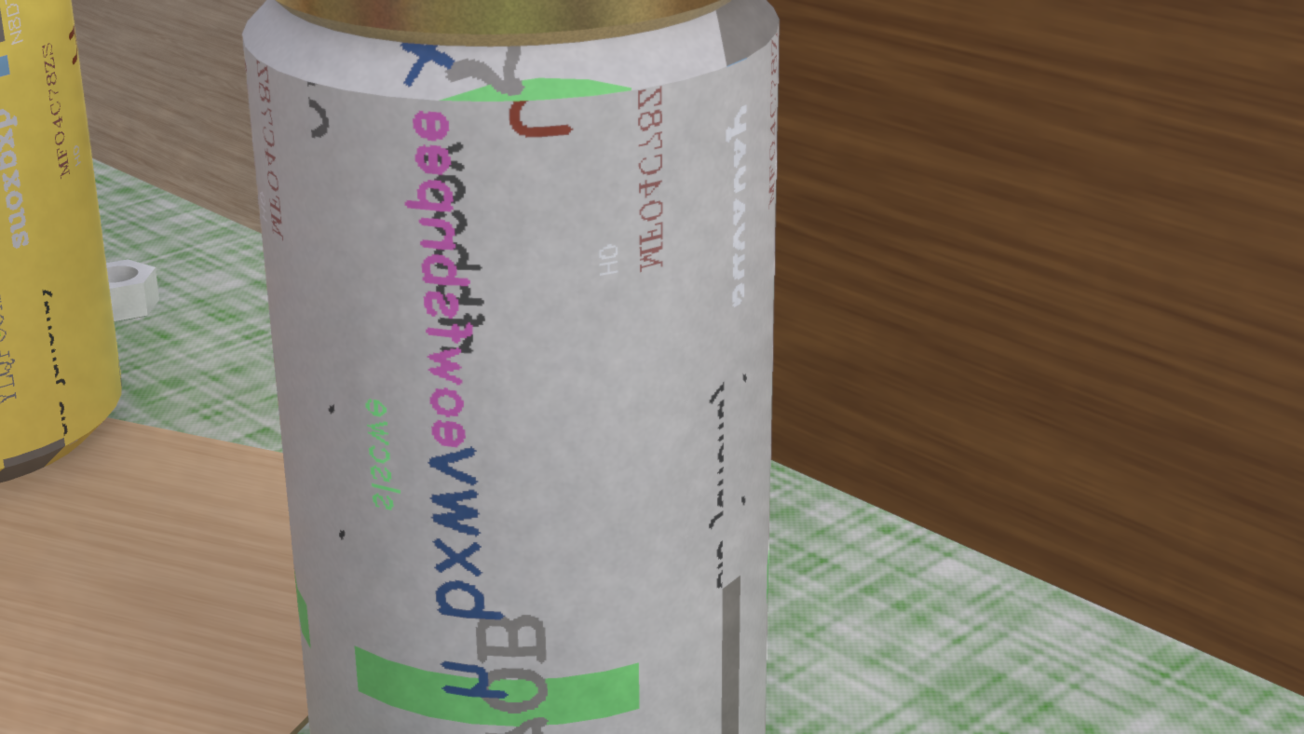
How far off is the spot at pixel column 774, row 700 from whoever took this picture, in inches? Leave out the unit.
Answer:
12.7
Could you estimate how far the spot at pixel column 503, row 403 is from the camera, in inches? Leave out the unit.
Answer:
9.6
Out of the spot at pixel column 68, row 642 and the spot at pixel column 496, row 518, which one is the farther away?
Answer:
spot at pixel column 68, row 642
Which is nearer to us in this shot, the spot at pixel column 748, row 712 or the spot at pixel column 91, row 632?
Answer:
spot at pixel column 748, row 712
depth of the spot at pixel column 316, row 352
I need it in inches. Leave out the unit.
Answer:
9.9
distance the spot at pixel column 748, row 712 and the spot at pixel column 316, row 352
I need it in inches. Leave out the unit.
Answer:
3.3
